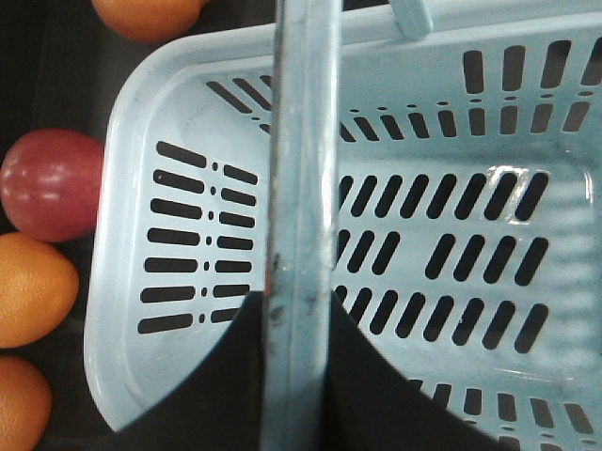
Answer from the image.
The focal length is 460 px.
- Distance of the pale handle near 301,141 relative to the point at 409,436?
- approx 5.0 cm
- Guess how far the point at 285,38 is from the lens.
- Close to 8.7 cm.
- Say whether the pale handle near 301,141 is located less than 4.4 cm from the camera that shot this. (Y/N)
- N
- Which lies at the greater depth: the point at 330,144 or the point at 584,397?
- The point at 584,397 is further away.
- How far apart are the point at 330,144 and the point at 322,408 in real space, point to point?
- 4.5 cm or so.
